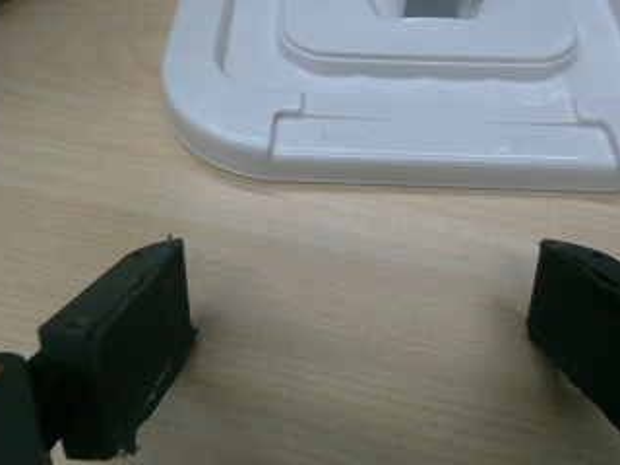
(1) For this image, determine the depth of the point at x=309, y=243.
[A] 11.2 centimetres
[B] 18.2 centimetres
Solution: [A]
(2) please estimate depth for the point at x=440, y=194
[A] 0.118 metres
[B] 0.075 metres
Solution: [A]
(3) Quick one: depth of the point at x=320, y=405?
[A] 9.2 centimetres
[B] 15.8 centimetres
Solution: [A]
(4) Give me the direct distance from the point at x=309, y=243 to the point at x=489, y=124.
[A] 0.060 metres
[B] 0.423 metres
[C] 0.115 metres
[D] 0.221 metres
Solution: [A]
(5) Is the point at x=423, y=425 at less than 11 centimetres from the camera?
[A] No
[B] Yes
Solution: [B]
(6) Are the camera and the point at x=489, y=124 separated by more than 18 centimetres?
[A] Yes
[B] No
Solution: [B]
